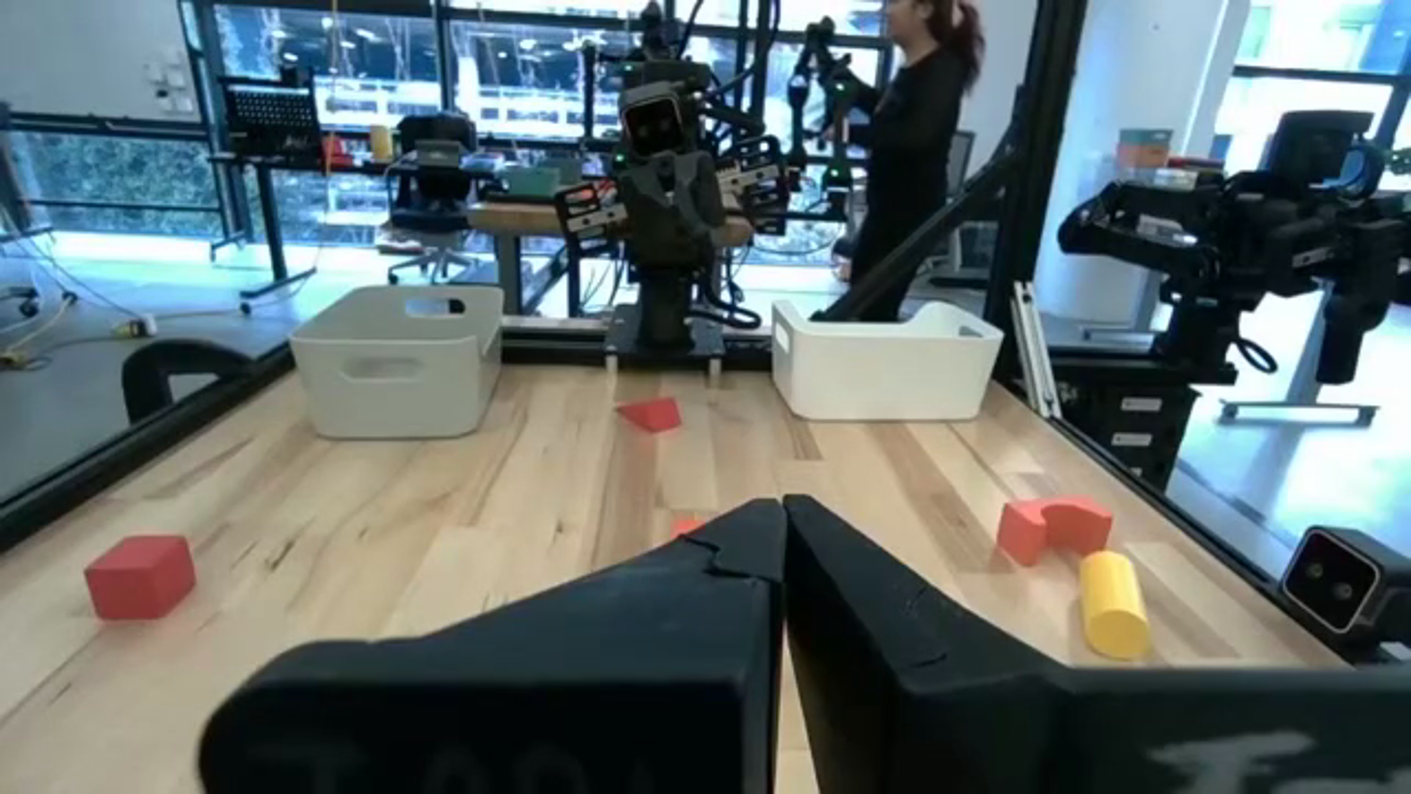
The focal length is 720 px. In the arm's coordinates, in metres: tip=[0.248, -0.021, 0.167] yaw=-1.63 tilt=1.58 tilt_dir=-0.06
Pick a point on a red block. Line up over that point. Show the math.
Red block: at (139, 576)
Going straight down, the gripper lands: below the image
Gap right in the image: about -0.282 m
Gap up in the image: about 0.202 m
Image right, in the arm's axes = (cos(yaw), sin(yaw)) = (cos(-1.63), sin(-1.63)) = (-0.059, -0.998)
Image up, in the arm's axes = (-sin(yaw), cos(yaw)) = (0.998, -0.059)
Move = gap right * image right + gap up * image up = -0.282 * (-0.059, -0.998) + 0.202 * (0.998, -0.059) = (0.218, 0.270) m
Target = tip + move = (0.248, -0.021) + (0.218, 0.270) = (0.466, 0.249) m
Distance to move = sqrt(0.218^2 + 0.270^2) = 0.347 m
Lined up before the move (within 0.02 m)? 0.347 >= 0.02, so no
